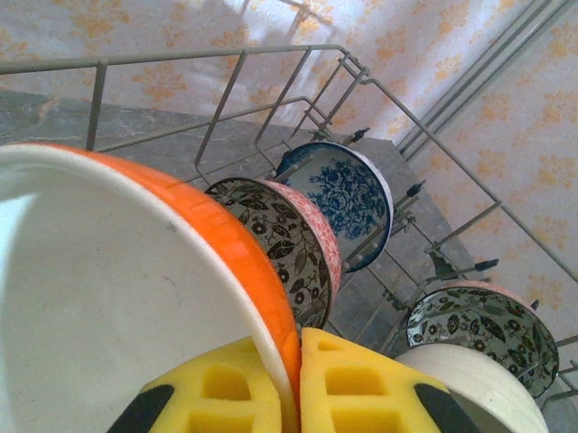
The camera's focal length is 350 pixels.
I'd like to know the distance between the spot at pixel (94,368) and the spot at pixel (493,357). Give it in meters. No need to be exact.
Roughly 0.35 meters.

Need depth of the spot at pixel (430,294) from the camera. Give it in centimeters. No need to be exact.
Roughly 31 centimeters.

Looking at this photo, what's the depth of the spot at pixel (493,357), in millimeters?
Roughly 336 millimeters.

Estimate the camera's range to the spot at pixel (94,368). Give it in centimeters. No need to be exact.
Roughly 13 centimeters.

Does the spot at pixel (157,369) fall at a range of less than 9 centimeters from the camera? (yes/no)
No.

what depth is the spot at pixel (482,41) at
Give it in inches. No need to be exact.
Roughly 22 inches.

